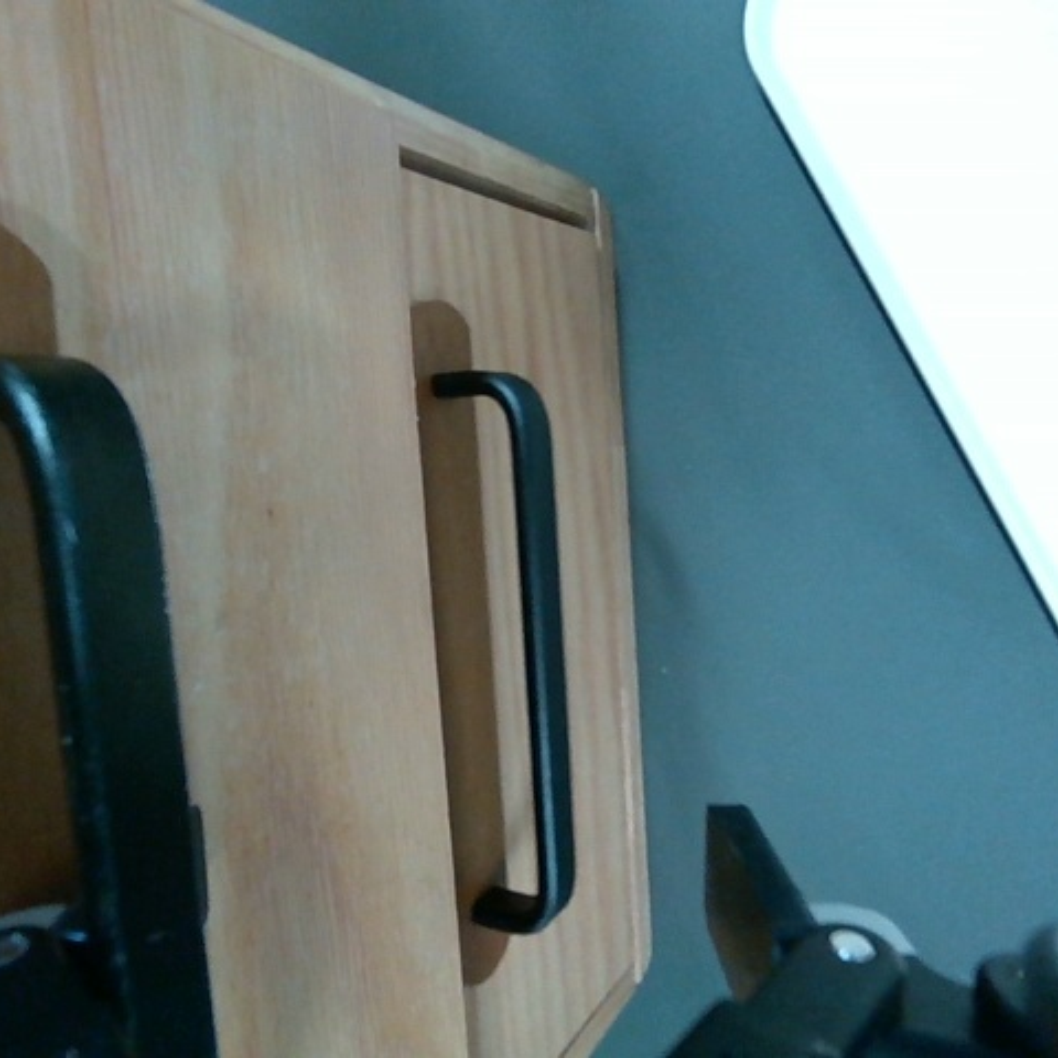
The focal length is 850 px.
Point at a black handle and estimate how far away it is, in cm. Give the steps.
Pixel: (71, 424)
Opposite edges: (7, 358), (207, 970)
Span in the image = sqrt((207 - 7)**2 + (970 - 358)**2) = 644 px
True span ~ 8.7 cm
Depth = focal length * true span / span in the image = 850 * 8.7 / 644 = 11.5 cm
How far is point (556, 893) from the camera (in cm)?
24.8
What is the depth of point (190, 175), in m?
0.174
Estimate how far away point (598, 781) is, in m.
0.342
